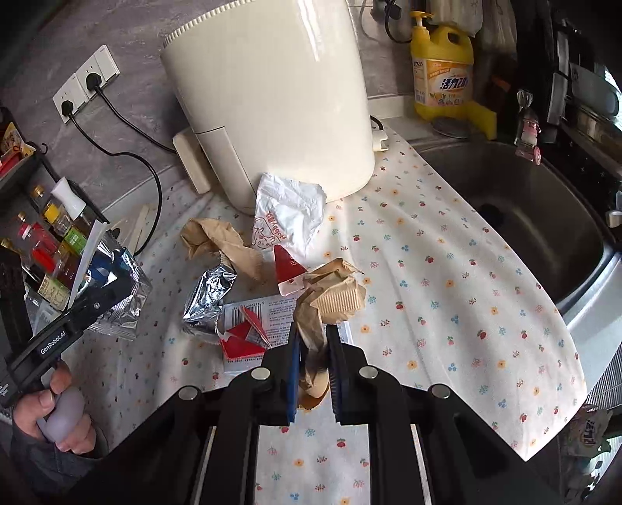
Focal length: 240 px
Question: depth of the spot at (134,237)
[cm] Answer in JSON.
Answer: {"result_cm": 33.3}

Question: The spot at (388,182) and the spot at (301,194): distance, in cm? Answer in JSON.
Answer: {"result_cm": 12.7}

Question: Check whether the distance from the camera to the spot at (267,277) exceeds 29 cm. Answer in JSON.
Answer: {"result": false}

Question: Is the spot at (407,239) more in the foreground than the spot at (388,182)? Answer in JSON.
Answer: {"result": true}

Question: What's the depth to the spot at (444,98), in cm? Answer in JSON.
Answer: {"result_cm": 32.2}

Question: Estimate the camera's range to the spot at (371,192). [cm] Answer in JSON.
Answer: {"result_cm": 27.9}

